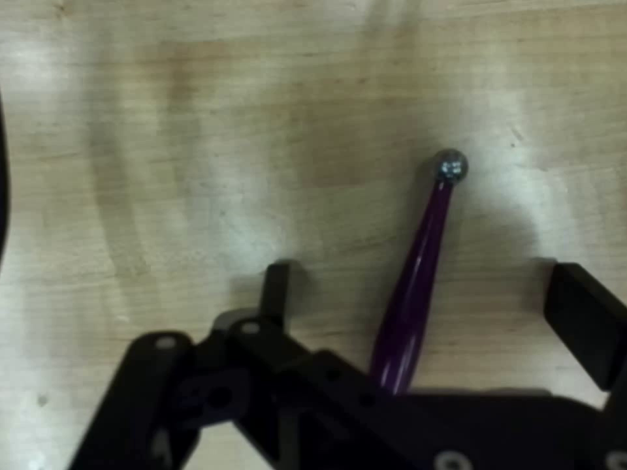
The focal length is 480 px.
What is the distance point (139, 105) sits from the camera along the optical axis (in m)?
0.170

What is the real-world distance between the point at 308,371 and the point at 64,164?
0.129m

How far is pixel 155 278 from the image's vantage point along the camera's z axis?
172mm

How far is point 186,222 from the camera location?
170 millimetres

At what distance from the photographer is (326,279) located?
0.168 m

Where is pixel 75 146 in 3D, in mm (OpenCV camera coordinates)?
(-83, -31, 172)

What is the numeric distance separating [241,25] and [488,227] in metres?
0.110

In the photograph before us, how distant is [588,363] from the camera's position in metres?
0.134

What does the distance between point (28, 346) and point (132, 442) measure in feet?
0.392

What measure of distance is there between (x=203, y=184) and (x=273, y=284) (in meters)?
0.051

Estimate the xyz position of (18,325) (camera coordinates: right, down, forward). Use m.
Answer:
(-0.106, 0.033, 0.177)

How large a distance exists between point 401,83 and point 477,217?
5.3cm

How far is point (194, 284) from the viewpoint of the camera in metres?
0.171

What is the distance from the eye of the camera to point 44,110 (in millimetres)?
172

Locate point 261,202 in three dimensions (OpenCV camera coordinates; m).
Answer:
(-0.018, -0.011, 0.168)

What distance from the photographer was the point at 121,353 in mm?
174

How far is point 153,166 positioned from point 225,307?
0.055 m

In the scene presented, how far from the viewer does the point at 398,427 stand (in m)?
0.076
